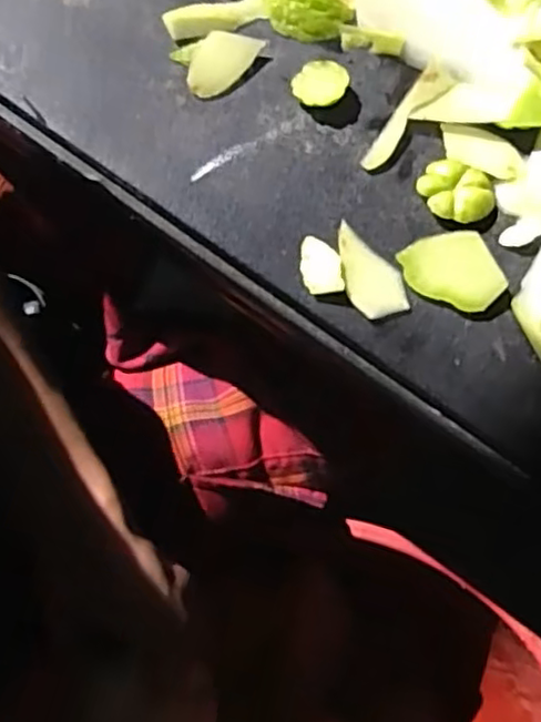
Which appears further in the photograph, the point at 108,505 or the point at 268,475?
the point at 268,475

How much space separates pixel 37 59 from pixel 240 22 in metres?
0.110

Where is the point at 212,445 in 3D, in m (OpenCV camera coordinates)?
(-0.039, 0.056, 0.480)

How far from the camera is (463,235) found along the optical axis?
1.161 ft

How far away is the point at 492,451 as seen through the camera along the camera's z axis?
0.346 m

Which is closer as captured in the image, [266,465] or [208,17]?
[208,17]

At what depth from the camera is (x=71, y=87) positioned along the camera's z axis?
1.213 ft

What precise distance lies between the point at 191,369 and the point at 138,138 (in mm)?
192

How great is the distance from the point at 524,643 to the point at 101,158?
1.418 ft

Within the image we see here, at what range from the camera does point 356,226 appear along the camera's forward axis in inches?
14.26

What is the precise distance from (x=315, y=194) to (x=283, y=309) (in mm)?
62

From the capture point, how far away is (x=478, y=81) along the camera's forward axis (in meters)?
0.378

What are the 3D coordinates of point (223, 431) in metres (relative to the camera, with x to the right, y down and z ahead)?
(-0.031, 0.047, 0.481)

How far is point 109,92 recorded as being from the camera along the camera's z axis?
1.220 feet

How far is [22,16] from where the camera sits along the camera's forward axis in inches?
15.00

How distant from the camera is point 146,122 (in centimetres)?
37.0

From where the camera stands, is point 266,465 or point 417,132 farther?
point 266,465

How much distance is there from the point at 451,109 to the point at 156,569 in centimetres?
29.2

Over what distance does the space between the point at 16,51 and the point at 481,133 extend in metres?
0.250

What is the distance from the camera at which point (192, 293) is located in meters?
0.494

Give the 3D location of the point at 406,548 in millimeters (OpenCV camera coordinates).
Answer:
(98, 135, 523)
